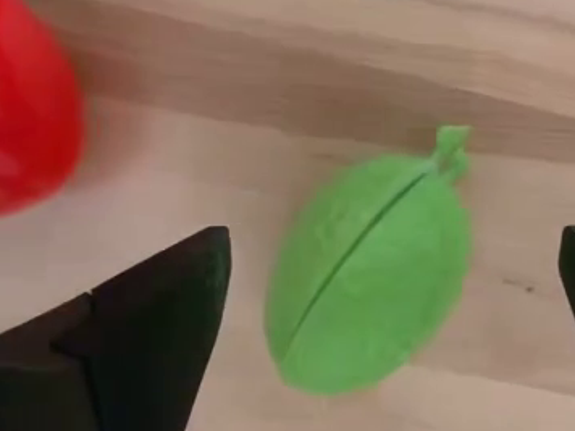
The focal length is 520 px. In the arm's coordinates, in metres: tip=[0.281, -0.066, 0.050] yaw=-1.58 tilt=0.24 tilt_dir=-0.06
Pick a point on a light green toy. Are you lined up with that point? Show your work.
Light green toy: at (375, 255)
Going straight down, the gripper lands at: (396, 220)
Gap right in the image ≈ -0.006 m
Gap up in the image ≈ -0.009 m
Image right, in the arm's axes = (cos(yaw), sin(yaw)) = (cos(-1.58), sin(-1.58)) = (-0.009, -1.000)
Image up, in the arm's axes = (-sin(yaw), cos(yaw)) = (1.000, -0.009)
Move = gap right × image right + gap up × image up = -0.006 × (-0.009, -1.000) + (-0.009) × (1.000, -0.009) = (-0.009, 0.006) m
Target = tip + move = (0.281, -0.066) + (-0.009, 0.006) = (0.272, -0.060) m
Length of the move = √((-0.009)² + 0.006²) = 0.011 m
Lined up (within 0.02 m)? 0.011 < 0.02, so yes
